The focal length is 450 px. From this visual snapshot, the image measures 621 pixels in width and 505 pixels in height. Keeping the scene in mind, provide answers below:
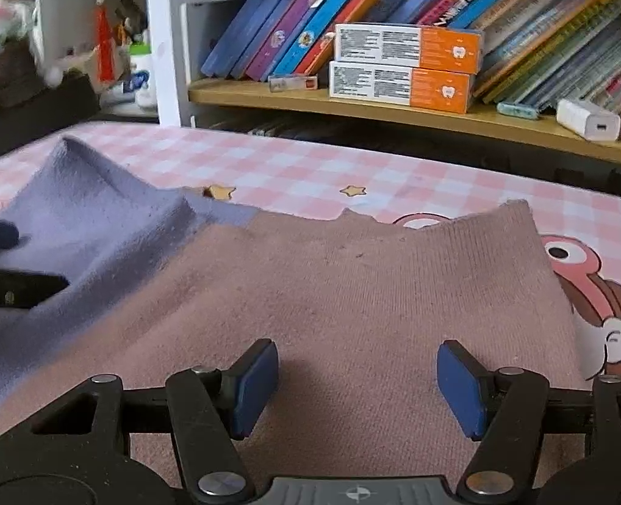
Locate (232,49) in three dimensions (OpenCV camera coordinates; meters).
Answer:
(-0.107, -0.266, 0.557)

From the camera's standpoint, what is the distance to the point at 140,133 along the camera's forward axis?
533 mm

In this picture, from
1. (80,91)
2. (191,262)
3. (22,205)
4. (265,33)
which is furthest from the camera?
(80,91)

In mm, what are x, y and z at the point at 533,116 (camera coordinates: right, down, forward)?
(216, -134, 396)

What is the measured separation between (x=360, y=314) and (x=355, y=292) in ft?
0.041

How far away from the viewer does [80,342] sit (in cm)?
16.2

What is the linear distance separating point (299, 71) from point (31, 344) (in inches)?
18.14

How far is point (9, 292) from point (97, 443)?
0.156 meters

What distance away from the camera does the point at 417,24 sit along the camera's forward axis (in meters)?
0.436

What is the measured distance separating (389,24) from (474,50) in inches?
3.99

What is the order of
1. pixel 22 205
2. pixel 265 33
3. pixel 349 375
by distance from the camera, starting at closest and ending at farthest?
pixel 349 375 < pixel 22 205 < pixel 265 33

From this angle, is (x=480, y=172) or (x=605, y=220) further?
(x=480, y=172)

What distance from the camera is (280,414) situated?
0.137 metres

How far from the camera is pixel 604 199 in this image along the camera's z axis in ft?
1.087

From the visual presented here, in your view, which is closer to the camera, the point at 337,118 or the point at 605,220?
the point at 605,220

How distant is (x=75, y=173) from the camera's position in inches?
11.55

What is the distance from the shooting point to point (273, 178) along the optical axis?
387 millimetres

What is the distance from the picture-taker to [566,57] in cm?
37.6

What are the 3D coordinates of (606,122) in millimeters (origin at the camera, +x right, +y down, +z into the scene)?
(266, -118, 339)

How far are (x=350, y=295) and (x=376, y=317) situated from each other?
17mm

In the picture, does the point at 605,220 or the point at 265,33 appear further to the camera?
the point at 265,33

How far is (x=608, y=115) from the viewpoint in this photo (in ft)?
1.103

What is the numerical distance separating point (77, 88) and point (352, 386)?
687mm
